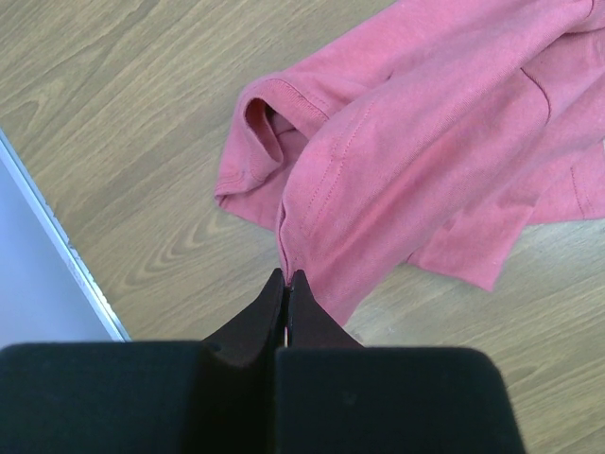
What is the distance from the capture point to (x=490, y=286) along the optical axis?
0.246 metres

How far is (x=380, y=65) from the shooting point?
24.6cm

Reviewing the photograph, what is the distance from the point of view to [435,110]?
0.652 ft

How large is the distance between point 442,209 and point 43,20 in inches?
13.04

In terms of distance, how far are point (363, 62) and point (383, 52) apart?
0.047 feet

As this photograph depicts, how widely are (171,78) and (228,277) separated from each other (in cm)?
15.7

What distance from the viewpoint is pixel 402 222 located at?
214 mm

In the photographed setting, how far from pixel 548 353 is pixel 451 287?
0.277ft

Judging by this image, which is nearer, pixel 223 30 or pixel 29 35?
pixel 223 30

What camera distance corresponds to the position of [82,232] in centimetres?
30.8

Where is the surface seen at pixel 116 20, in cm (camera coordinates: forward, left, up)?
(27.7, 14.3, 16.0)

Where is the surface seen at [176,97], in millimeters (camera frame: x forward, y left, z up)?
(279, 98, 102)

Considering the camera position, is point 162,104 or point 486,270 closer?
point 486,270

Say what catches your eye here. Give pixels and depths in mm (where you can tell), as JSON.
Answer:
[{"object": "white wall strip", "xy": [57, 246], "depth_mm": 333}, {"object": "shirt", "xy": [416, 152]}]

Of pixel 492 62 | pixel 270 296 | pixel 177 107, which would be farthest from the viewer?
pixel 177 107

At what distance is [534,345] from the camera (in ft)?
0.869

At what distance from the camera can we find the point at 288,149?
26.4cm

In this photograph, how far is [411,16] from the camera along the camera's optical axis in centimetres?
23.8
